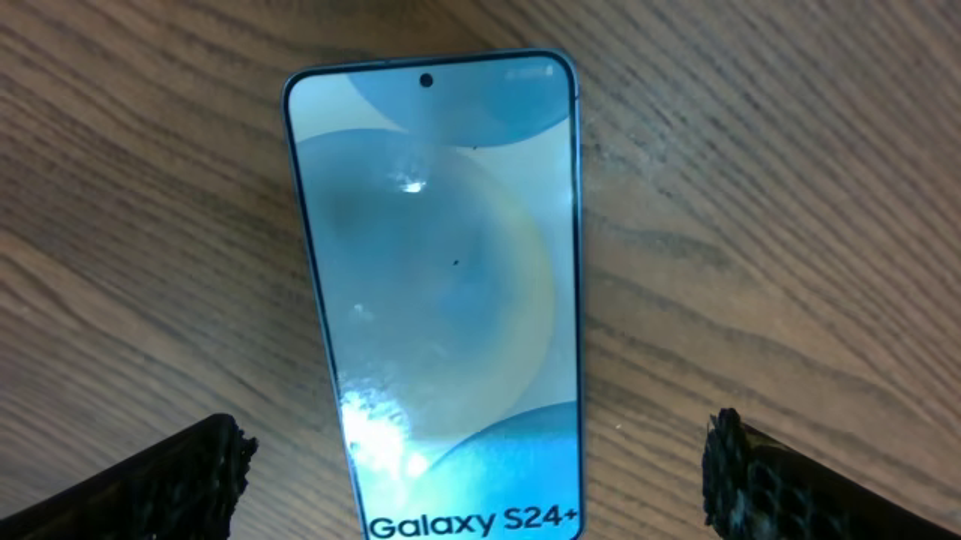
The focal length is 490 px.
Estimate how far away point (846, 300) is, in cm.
15.4
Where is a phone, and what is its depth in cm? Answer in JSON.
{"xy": [436, 141], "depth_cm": 12.7}
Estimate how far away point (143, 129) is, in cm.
13.3
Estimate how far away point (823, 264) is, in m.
0.150
